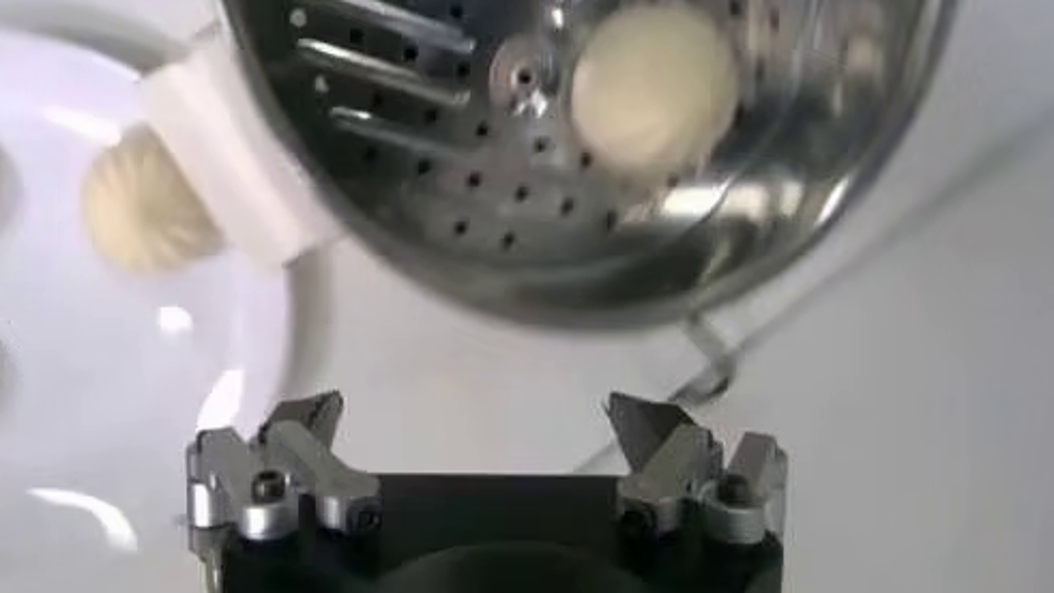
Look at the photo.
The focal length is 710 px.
- Not the length, the width: how wide is the bun?
a) 0.16 m
b) 0.03 m
c) 0.07 m
- c
- Distance of the bun from the lens?
a) 0.29 m
b) 0.51 m
- a
- what depth is the pot at
a) 0.45 m
b) 0.31 m
- b
